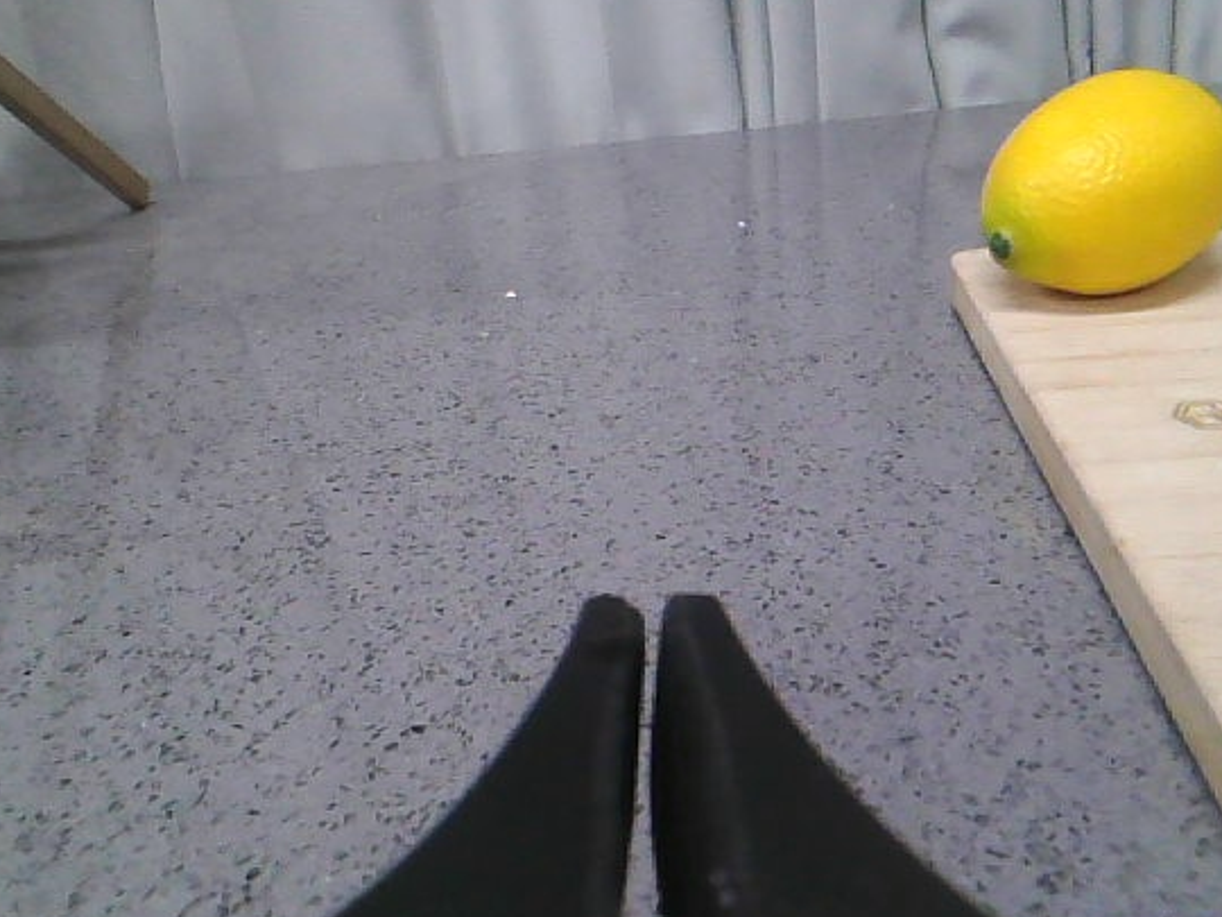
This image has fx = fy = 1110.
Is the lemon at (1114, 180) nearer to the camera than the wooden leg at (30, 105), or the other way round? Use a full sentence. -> Checking the wooden leg at (30, 105) against the lemon at (1114, 180), the one with less depth is the lemon.
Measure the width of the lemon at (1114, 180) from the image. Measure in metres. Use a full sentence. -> Side to side, the width of the lemon at (1114, 180) is about 0.080 metres.
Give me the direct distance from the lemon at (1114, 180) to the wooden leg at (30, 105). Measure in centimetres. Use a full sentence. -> distance from the lemon at (1114, 180) to the wooden leg at (30, 105) is roughly 53.2 centimetres
